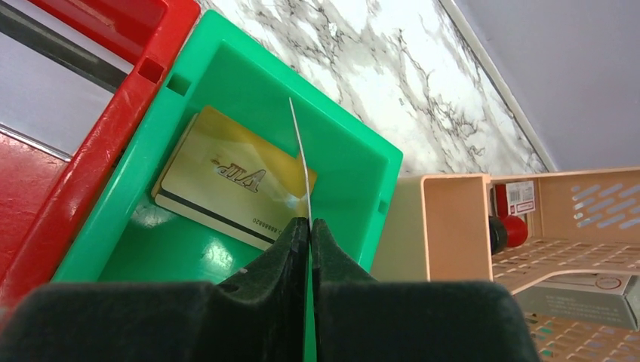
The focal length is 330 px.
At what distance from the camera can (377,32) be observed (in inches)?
11.51

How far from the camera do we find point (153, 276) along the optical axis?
0.174 metres

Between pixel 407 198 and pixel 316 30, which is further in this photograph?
pixel 316 30

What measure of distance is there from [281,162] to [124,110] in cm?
10.9

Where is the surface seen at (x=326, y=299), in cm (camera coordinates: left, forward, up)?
(0.0, 3.2, -1.1)

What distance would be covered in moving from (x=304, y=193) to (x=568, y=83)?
37.7 cm

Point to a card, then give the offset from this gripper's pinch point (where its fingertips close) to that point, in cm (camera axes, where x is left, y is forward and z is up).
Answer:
(295, 163), offset (1.2, 6.6, 3.2)

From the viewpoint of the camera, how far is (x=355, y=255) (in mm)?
164

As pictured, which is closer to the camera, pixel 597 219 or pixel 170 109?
pixel 170 109

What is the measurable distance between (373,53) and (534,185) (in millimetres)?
274

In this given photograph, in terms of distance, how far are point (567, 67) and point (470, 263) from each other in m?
0.308

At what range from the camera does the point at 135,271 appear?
0.169 metres

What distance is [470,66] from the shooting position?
37.5 centimetres

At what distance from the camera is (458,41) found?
36.5cm

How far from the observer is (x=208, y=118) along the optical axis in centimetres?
18.5

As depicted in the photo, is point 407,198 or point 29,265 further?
point 407,198

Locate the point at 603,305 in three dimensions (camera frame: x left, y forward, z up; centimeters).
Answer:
(-23.5, 27.0, -10.2)

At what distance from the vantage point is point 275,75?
140 mm

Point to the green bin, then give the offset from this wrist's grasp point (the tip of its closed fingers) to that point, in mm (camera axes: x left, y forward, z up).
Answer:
[227,68], offset (36, -7, 69)
